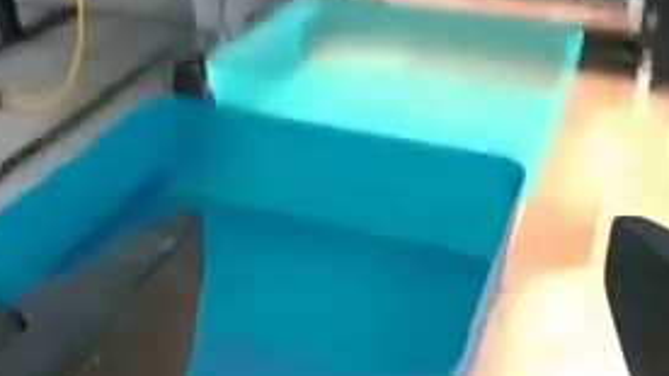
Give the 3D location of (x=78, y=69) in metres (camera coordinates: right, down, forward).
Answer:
(-0.884, -0.412, 2.690)

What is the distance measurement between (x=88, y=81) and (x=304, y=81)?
6.816 ft

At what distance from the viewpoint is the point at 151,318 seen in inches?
3.40

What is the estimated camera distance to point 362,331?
433mm

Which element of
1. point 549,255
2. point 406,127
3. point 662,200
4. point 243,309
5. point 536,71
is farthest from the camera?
point 536,71

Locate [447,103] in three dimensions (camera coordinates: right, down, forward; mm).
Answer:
(96, -73, 667)

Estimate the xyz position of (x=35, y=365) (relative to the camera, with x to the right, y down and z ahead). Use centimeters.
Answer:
(-2.5, 1.5, 6.7)

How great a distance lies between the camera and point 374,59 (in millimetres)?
742

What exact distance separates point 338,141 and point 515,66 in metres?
0.29

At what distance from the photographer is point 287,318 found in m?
0.44

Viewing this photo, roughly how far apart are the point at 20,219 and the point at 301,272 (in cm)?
16.1

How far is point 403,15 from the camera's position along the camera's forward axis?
733 mm

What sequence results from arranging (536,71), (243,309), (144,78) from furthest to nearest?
(144,78)
(536,71)
(243,309)

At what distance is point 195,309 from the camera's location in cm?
10.2

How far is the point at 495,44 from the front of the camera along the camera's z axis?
0.72 meters

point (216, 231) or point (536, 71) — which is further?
point (536, 71)

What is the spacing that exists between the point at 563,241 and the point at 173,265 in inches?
17.43

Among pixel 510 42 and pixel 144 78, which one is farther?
pixel 144 78

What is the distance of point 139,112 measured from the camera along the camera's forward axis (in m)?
0.51

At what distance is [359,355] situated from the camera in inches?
16.49

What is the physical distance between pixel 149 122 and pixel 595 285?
0.30 m

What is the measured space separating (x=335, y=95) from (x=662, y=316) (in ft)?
1.97

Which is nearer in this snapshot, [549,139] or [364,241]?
[364,241]
